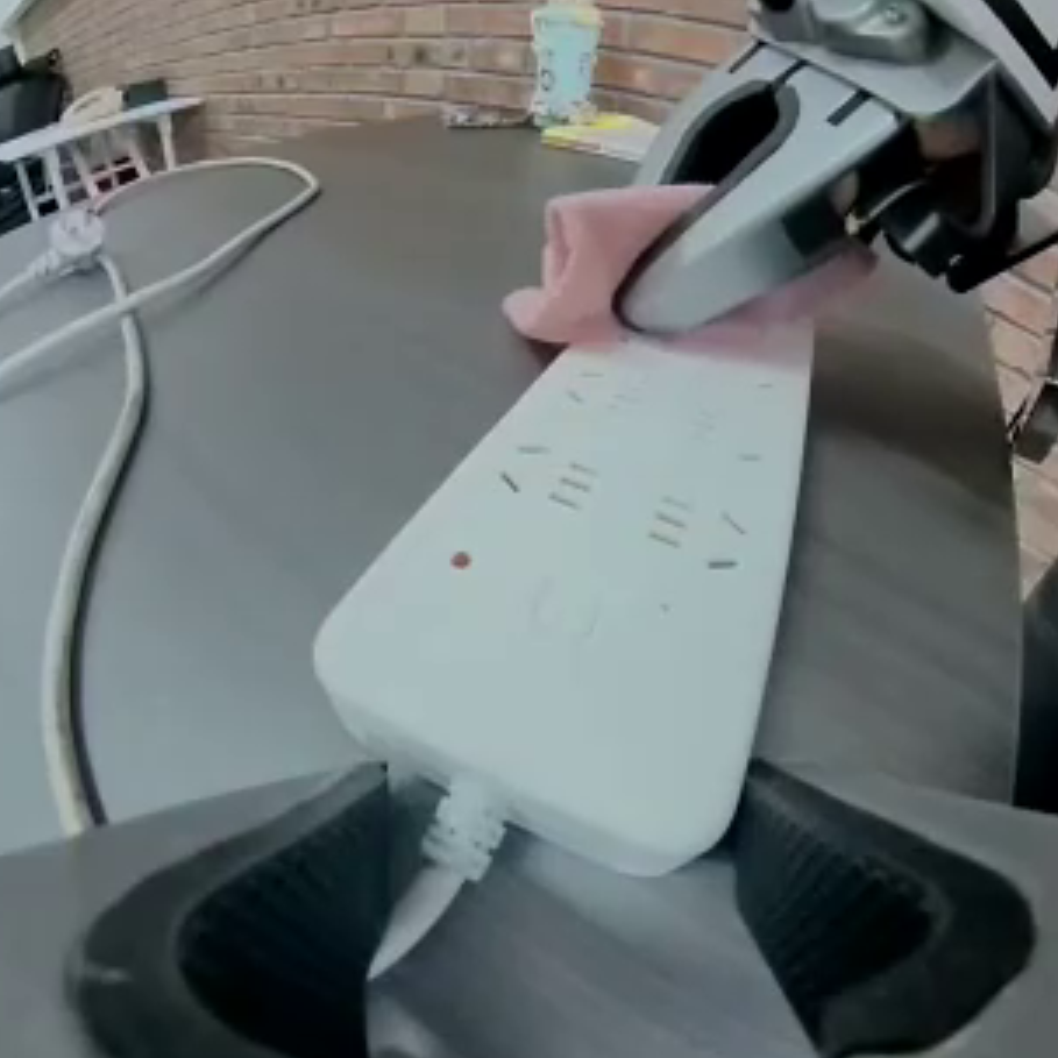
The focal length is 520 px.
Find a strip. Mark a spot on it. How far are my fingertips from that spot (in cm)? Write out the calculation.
Where the fingertips would meet: at (599, 754), depth: about 11.0 cm
Strip: at (584, 570), depth: about 11.2 cm
Forward = object depth - fingertip depth = 11.2 - 11.0 = 0.2 cm
Right of the fingertips: about -0.3 cm
Down from the fingertips: about -4.1 cm
Distance = sqrt(forward^2 + right^2 + down^2) = sqrt(0.2^2 + (-0.3)^2 + (-4.1)^2) = 4.1 cm
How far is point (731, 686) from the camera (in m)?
0.097
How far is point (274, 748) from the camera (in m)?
0.106
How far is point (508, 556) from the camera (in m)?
0.113
